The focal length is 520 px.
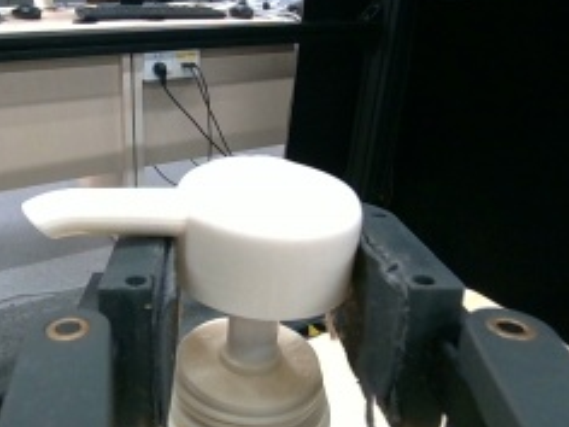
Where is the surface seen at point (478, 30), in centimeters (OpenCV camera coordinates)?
(38.6, -37.0, 110.5)

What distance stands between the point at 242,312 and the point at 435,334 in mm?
31

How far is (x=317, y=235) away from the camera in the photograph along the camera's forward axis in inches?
3.50

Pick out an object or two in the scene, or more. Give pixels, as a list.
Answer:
- ribbed collar [247, 396]

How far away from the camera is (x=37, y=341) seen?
0.07 meters

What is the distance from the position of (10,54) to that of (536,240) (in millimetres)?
1045

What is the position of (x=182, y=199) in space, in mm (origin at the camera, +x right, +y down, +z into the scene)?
(-19, -3, 93)

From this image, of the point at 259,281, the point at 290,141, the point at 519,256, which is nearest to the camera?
the point at 259,281

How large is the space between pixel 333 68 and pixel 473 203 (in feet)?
1.42

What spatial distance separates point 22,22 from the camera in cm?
134.1

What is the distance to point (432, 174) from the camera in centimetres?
126.3

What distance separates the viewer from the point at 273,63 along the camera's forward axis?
1.62 m

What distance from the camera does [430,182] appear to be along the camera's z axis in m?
1.27

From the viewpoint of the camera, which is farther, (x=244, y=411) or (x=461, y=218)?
(x=461, y=218)

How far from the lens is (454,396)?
3.11 inches

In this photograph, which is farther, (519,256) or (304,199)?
(519,256)

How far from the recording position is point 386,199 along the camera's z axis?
4.481ft

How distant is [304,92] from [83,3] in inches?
33.12
